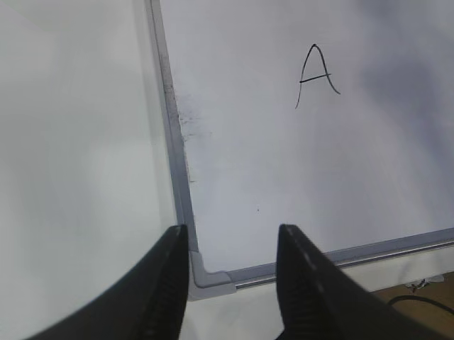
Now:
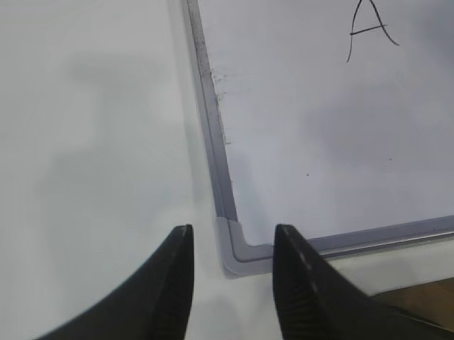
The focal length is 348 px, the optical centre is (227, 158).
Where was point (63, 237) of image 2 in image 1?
[46, 268]
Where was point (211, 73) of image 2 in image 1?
[178, 115]
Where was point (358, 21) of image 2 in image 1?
[307, 70]
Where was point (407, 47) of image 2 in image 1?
[346, 96]
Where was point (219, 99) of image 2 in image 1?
[185, 140]
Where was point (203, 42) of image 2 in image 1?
[171, 85]
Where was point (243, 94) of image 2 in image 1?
[206, 136]
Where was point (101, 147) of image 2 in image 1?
[79, 185]
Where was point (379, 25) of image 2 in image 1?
[325, 74]
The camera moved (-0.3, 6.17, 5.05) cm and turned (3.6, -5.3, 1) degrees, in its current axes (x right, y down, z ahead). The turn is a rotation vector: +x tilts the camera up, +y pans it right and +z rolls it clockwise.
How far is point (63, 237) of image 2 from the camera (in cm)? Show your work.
Same point in image 1: (46, 268)
Lens distortion: small
Without the rotation = (46, 268) rotated by (-3.6, 5.3, -1) degrees = (84, 290)
Parallax in y = 290 − 237 = 53 px
Pixels from centre = 290 − 158 = 132 px
Depth = (focal length × move down − pixels from centre × move ahead) ÷ parallax = (348 × 6.17 − 132 × 5.05) ÷ 53 = (2147.16 − 666.6) ÷ 53 = 1480.56 ÷ 53 = 27.9 cm
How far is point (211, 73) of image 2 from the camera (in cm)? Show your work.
Same point in image 1: (178, 115)
Lens distortion: small
Without the rotation = (178, 115) rotated by (-3.6, 5.3, -1) degrees = (210, 138)
Parallax in y = 138 − 73 = 65 px
Pixels from centre = 138 − 158 = -20 px
Depth = (focal length × move down − pixels from centre × move ahead) ÷ parallax = (348 × 6.17 − (-20) × 5.05) ÷ 65 = (2147.16 − (-101)) ÷ 65 = 2248.16 ÷ 65 = 34.6 cm
